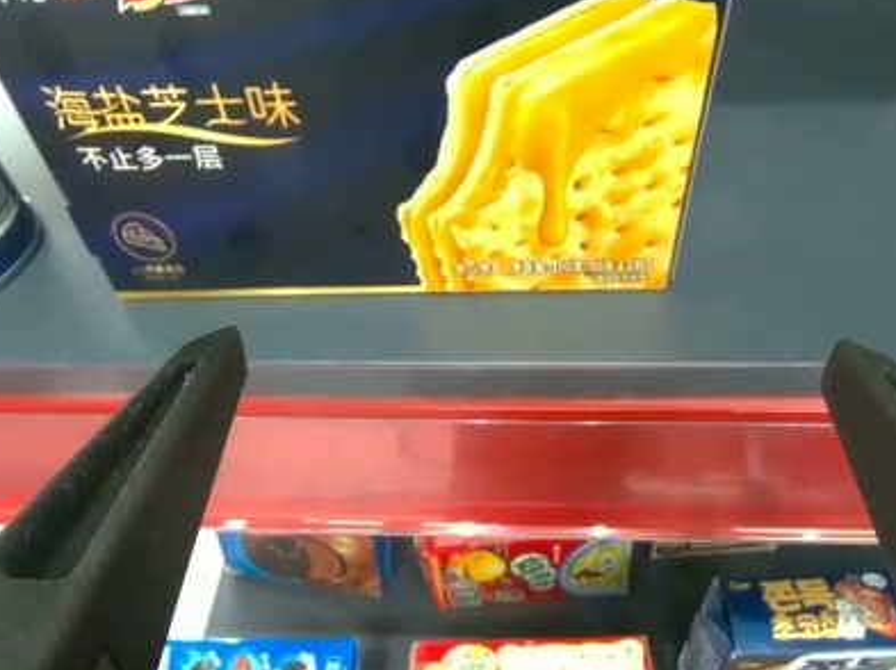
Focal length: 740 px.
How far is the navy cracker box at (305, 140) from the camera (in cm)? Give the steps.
Actual size ≈ 16.6 cm
Edge pixels: (35, 140), (698, 140)
Apparent size = 698 - 35 = 663 px
Depth = focal length × actual size / apparent size = 740 × 16.6 / 663 = 18.5 cm
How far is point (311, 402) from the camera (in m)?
0.20
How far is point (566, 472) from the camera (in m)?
0.21
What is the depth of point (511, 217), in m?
0.19
